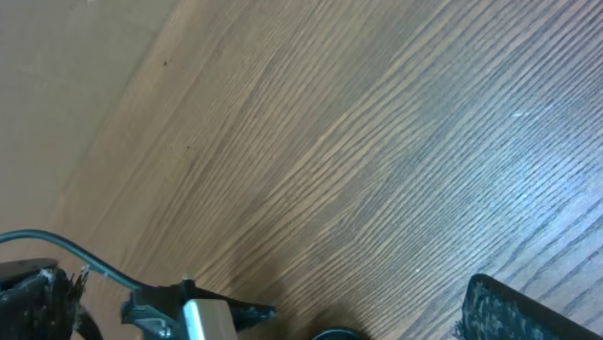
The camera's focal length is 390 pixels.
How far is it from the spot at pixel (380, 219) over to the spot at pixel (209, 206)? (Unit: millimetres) Looks like 214 millimetres.
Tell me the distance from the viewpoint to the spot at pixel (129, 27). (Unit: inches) Looks like 22.7 inches.
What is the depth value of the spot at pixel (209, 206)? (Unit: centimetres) About 44.9 centimetres.
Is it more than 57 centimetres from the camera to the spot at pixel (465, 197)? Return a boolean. False
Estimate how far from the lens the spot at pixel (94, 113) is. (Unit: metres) 0.656 metres from the camera.
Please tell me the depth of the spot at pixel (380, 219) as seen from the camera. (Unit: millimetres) I'd say 316 millimetres.
